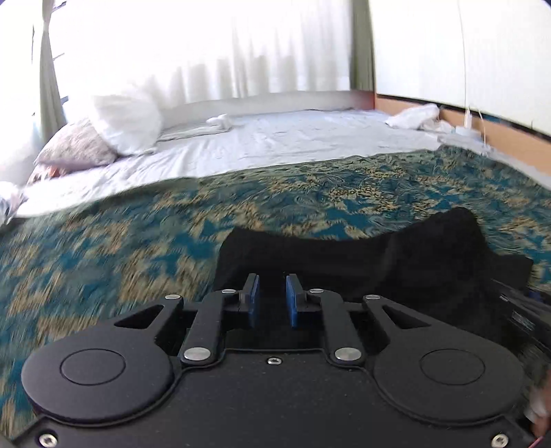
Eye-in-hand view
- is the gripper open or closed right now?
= it looks open
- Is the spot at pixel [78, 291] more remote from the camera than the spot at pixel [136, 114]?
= No
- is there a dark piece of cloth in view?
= yes, there is
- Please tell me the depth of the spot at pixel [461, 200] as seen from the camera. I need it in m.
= 0.392
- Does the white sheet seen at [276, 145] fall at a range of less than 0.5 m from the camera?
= No
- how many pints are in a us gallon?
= 8 pints
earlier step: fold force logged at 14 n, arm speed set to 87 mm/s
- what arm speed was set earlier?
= 87 mm/s
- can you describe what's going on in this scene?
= a gripper with two black jaws is facing a bed with a patterned cover, and a dark piece of cloth is lying right in front of it. further back there's white bedding, with pillows off to the left and light curtains behind.
